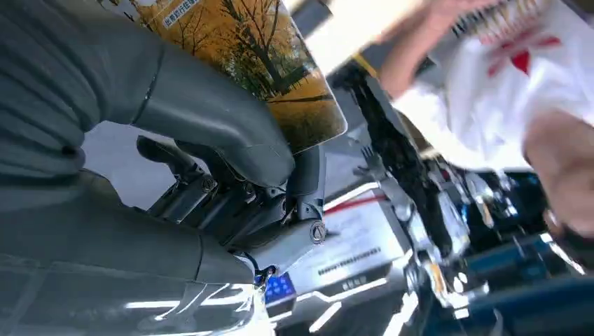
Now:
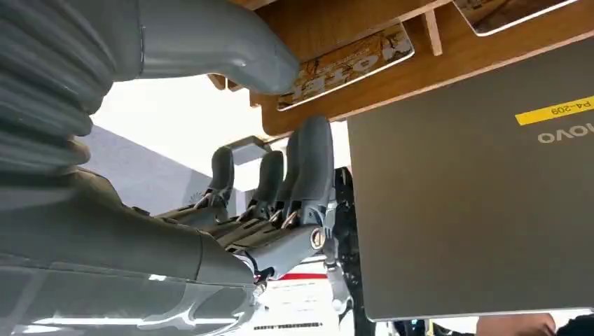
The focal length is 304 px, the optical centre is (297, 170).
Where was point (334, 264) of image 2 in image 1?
[385, 177]
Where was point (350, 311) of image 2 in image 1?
[416, 214]
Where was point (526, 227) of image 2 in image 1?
out of view
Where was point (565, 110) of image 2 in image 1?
out of view
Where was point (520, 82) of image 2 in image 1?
out of view
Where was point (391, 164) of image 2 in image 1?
out of view
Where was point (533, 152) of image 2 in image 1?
out of view
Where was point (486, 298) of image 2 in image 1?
out of view
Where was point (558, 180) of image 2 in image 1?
out of view
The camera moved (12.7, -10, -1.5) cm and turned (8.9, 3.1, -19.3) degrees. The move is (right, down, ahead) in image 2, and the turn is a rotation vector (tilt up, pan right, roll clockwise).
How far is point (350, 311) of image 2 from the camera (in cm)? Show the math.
In image 1: (416, 214)
Lens distortion: small
Corrected for the turn = (416, 214) rotated by (-8.9, -3.1, 19.3) degrees = (373, 297)
Disparity in x = 373 − 350 = 23 px
Pixels from centre = 373 − 297 = 76 px
Depth = (focal length × move right − pixels from centre × move ahead) / disparity = (304 × 12.7 − 76 × (-1.5)) / 23 = (3860.8 − (-114)) / 23 = 3974.8 / 23 = 172.8 cm
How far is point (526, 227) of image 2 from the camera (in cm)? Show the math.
In image 1: out of view, so can't triangulate
Depth by eye ≈ 20.5 cm
